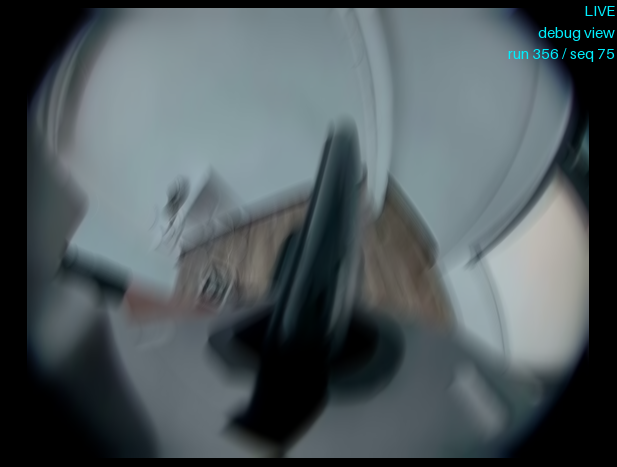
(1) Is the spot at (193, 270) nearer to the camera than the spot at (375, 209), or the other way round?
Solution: spot at (375, 209)
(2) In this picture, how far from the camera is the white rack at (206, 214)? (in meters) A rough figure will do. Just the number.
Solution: 1.14
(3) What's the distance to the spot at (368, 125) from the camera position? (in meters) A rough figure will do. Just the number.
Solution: 0.67
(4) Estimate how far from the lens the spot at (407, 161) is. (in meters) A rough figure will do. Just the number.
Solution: 0.76
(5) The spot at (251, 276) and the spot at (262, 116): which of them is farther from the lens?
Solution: spot at (251, 276)
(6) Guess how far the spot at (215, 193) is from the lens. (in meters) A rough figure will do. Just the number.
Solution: 1.31
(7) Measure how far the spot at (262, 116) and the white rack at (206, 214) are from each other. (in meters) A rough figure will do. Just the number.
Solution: 1.03
